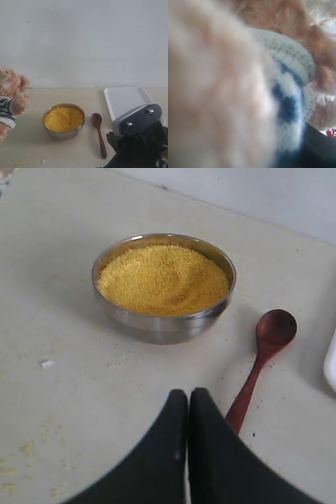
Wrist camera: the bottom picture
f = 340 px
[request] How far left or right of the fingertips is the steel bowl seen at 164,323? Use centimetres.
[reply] 2 centimetres left
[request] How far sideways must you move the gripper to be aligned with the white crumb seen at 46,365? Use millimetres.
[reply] 132 millimetres left
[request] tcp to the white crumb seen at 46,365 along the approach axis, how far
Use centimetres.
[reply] 19 centimetres
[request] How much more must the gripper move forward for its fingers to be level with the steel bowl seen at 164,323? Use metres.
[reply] 0.17 metres
